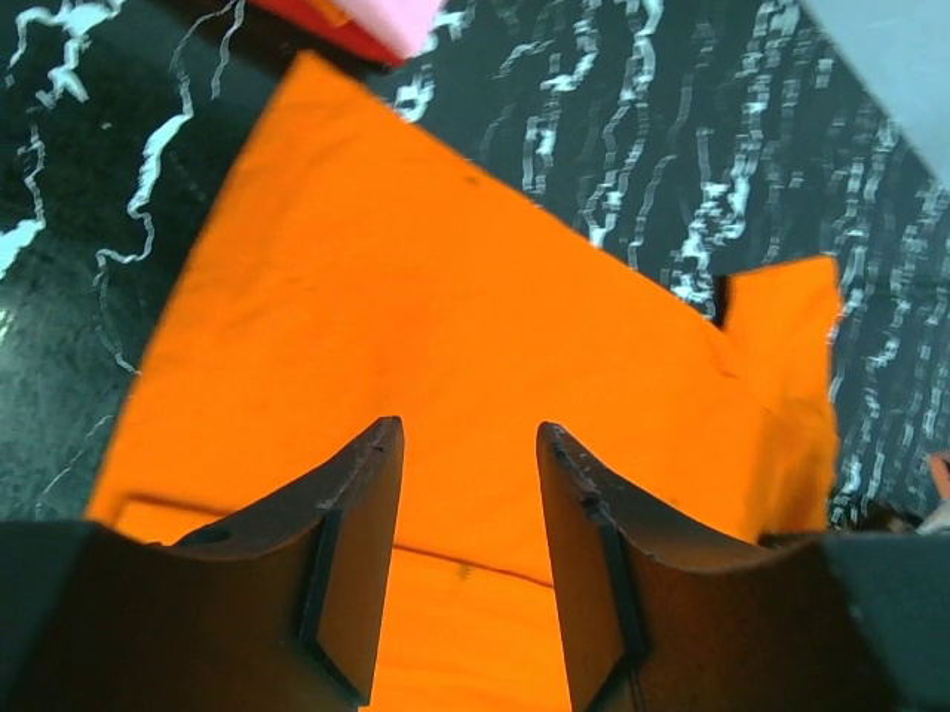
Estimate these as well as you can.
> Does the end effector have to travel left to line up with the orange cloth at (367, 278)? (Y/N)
Y.
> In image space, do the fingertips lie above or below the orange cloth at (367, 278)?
Below.
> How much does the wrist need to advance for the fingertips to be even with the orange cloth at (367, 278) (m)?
0.143 m.
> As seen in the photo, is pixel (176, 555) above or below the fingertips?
Below.
